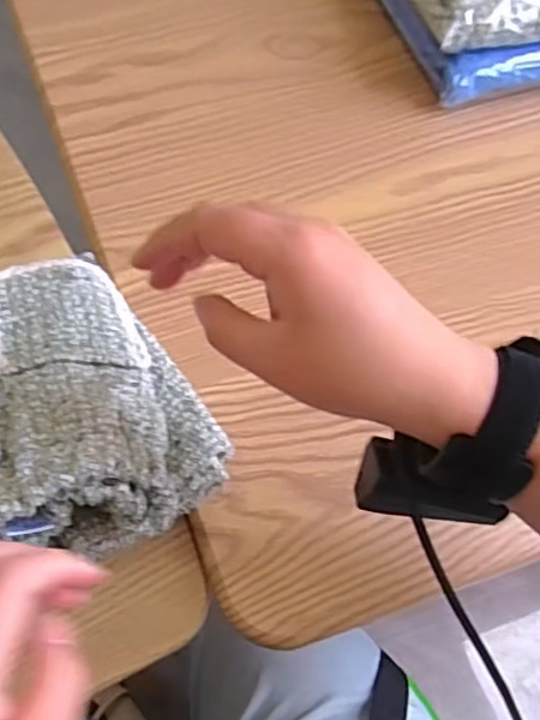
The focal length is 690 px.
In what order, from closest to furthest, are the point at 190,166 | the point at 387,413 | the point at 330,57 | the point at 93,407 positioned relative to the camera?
the point at 387,413, the point at 93,407, the point at 190,166, the point at 330,57

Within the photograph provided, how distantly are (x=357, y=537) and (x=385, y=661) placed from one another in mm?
263

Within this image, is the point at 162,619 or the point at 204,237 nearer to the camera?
the point at 204,237

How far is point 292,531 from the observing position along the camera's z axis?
1.277 feet

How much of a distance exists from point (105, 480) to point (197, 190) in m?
0.265

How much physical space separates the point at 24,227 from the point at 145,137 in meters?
0.115

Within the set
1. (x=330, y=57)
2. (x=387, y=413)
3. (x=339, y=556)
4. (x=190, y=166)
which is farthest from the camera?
(x=330, y=57)

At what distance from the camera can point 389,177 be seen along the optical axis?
531 mm

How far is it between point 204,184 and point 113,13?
0.638 feet

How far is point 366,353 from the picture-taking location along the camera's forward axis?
0.860 ft

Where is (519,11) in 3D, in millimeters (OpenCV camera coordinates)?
(173, -234, 542)

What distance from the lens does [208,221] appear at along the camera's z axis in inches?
10.85

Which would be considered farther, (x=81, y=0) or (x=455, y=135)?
(x=81, y=0)

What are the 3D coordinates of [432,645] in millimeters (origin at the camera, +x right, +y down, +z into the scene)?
(262, 461, 1050)

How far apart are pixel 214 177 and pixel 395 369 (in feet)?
1.003

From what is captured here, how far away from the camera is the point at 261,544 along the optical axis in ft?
1.259

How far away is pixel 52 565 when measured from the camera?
23.1cm

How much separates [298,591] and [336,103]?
1.222ft

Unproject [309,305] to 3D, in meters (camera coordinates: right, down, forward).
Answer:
(0.014, -0.017, 0.260)

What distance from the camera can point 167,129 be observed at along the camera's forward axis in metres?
0.548

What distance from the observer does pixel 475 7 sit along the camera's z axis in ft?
1.751

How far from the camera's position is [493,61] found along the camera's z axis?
562mm

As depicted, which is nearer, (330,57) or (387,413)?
(387,413)
